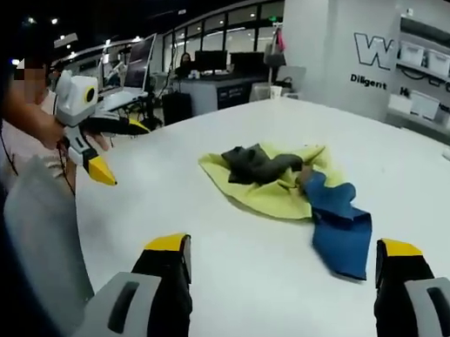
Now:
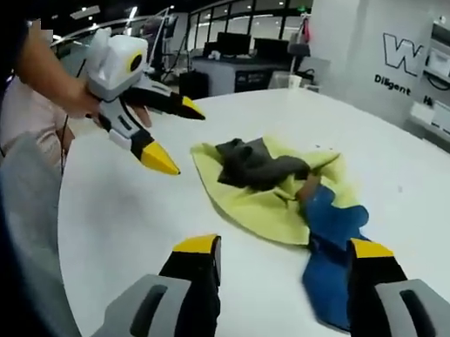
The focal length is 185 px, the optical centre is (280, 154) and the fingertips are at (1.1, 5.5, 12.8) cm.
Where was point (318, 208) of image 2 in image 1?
[314, 189]
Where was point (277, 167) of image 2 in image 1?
[276, 164]
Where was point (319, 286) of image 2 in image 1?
[326, 246]
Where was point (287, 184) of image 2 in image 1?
[287, 175]
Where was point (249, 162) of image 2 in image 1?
[254, 162]
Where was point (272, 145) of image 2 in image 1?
[269, 148]
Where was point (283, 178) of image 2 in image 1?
[282, 171]
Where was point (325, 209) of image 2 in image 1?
[320, 189]
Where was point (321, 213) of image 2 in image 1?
[318, 192]
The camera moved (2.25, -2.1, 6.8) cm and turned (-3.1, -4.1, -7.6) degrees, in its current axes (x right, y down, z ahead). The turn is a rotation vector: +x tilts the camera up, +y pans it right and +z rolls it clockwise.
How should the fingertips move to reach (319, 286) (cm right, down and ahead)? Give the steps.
Match in image 1: (326, 246)
Lens distortion: too large to triangulate
Depth ≈ 16.3 cm
Right of the camera ≈ 4.3 cm
Down from the camera ≈ 14.5 cm
Offset = (right, down, depth) - fingertips = (4.3, 14.5, 16.3) - (1.1, 5.5, 12.8) = (3.2, 9.0, 3.5) cm
Between the fingers? no
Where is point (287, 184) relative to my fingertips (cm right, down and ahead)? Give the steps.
Match in image 1: (287, 175)
Lens distortion: small
Corrected for the turn = (287, 175) rotated by (3.1, 4.1, 7.6) degrees = (298, 167)
Parallax in y = 167 - 184 = -17 px
Pixels from centre = 167 - 154 = 13 px
Depth = (focal length × move down - pixels from centre × move ahead) / parallax = (185 × (-2.1) - 13 × 6.8) / (-17) = (-388.5 - 88.4) / (-17) = -476.9 / (-17) = 28.1 cm
Right of the camera = (x - centre x) × depth / focal length = (287 - 280) × 28.1 / 185 = 1.1 cm
Down from the camera = (y - centre y) × depth / focal length = (184 - 154) × 28.1 / 185 = 4.6 cm
Offset = (right, down, depth) - fingertips = (1.1, 4.6, 28.1) - (1.1, 5.5, 12.8) = (0.0, -0.9, 15.3) cm
Between the fingers? no
